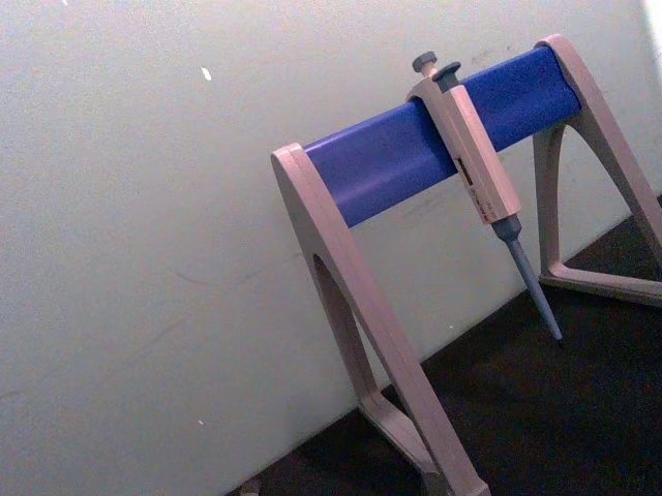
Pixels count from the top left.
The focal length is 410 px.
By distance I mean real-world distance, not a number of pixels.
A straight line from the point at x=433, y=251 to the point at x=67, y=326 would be 34.1 cm long.
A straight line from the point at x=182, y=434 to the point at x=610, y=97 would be 58.3 cm long.
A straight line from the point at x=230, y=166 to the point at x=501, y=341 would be 27.9 cm long.
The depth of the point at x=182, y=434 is 37.6 cm.
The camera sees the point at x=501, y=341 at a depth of 35.3 cm.
